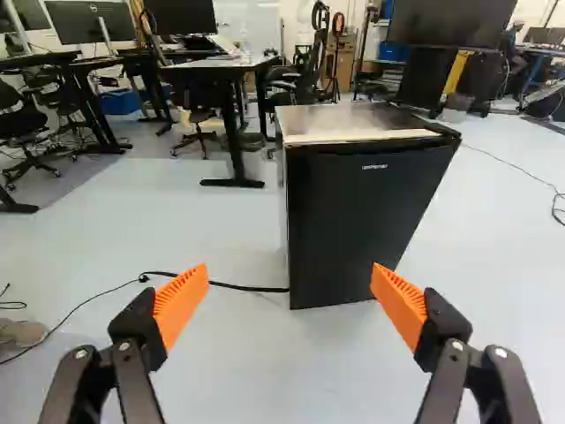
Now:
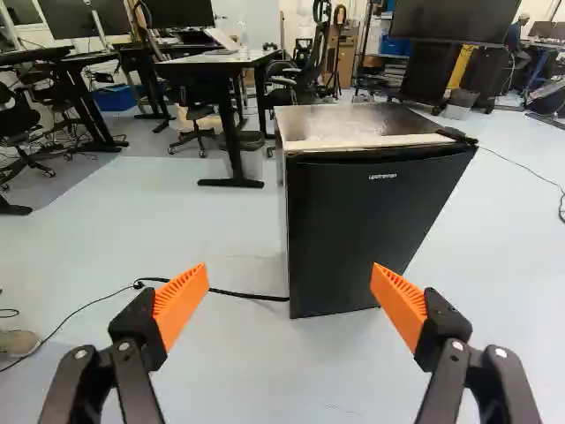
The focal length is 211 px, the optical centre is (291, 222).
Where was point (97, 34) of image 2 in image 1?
[103, 39]
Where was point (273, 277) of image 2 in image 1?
[273, 271]
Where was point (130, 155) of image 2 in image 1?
[133, 156]
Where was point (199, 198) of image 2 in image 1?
[200, 197]
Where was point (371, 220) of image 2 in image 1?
[365, 210]
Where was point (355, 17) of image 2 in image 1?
[353, 24]
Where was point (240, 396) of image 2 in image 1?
[242, 380]
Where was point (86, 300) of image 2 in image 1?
[93, 293]
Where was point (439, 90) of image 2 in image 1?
[435, 94]
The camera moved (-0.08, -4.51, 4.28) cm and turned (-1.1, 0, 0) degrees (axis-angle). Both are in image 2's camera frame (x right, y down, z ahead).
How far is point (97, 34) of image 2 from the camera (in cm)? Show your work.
Match in image 1: (103, 39)
Lens distortion: too large to triangulate
Depth ~ 161.1 cm
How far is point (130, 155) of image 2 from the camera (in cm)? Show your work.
Match in image 1: (133, 156)
Lens distortion: small
With the camera's turn undone = (133, 156) rotated by (1.1, 0, 0) degrees = (132, 152)
Shift in y = 152 - 155 = -3 px, too small to triangulate
Depth ~ 222.1 cm
